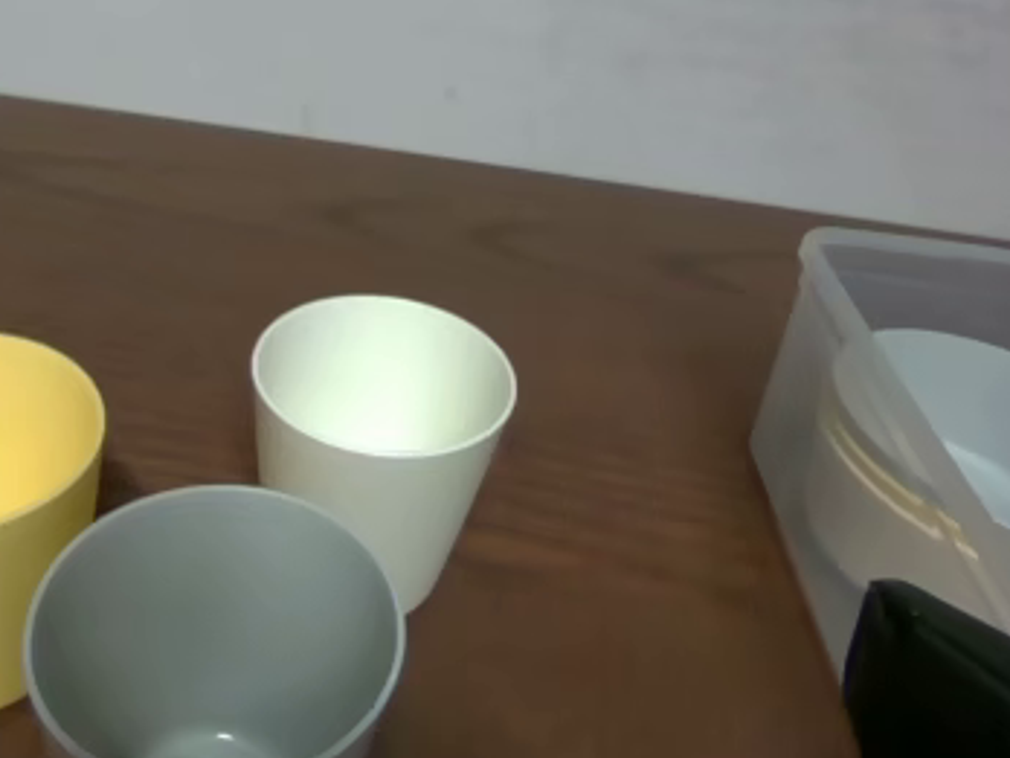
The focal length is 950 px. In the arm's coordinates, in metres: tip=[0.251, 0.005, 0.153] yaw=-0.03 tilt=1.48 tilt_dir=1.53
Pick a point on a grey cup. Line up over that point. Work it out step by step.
Grey cup: at (216, 622)
Spot straight below the gripper: below the image
Offset right in the image ≈ -0.023 m
Offset up in the image ≈ 0.099 m
Image right, in the arm's axes = (cos(yaw), sin(yaw)) = (cos(-0.03), sin(-0.03)) = (1.000, -0.030)
Image up, in the arm's axes = (-sin(yaw), cos(yaw)) = (0.030, 1.000)
Move = offset right · image right + offset up · image up = -0.023 · (1.000, -0.030) + 0.099 · (0.030, 1.000) = (-0.020, 0.100) m
New position = tip + move = (0.251, 0.005) + (-0.020, 0.100) = (0.231, 0.105) m
Distance to move = √((-0.020)² + 0.100²) = 0.102 m
Lined up before the move (within 0.02 m)? 0.102 ≥ 0.02, so no
